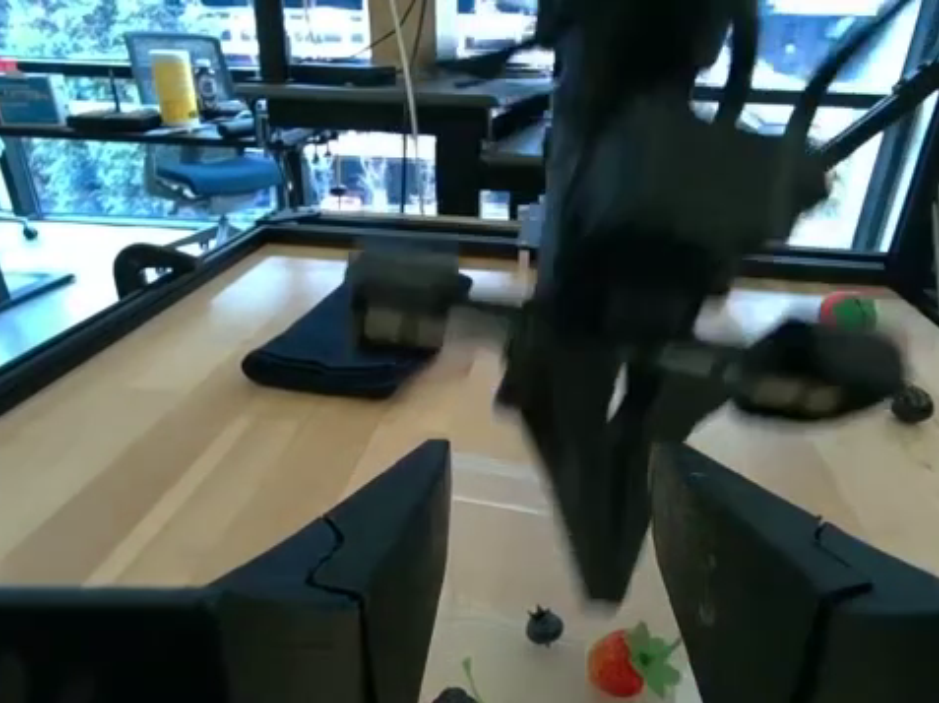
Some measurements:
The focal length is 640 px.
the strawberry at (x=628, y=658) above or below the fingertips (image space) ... Below.
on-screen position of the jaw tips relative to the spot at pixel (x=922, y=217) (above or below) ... Below.
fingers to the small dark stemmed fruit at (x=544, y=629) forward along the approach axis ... 120 mm.
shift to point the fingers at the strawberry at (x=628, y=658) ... Right 42 mm, then down 142 mm.
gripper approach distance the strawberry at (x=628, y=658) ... 100 mm.
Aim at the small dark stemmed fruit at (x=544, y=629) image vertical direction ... Down.
